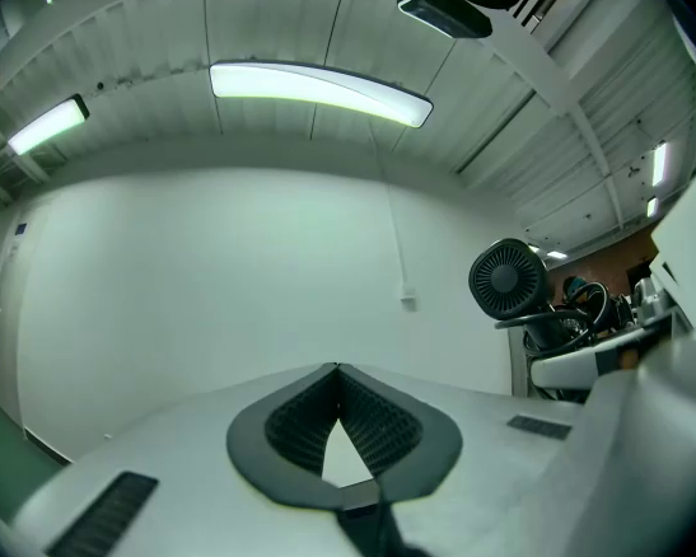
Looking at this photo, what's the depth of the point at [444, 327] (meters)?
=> 1.161
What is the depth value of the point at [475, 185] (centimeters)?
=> 171.6
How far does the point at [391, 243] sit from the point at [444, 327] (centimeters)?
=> 64.7
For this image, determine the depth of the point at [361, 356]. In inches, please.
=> 37.9
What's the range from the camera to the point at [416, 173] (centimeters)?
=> 153.9
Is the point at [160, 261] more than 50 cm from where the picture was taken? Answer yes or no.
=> Yes.
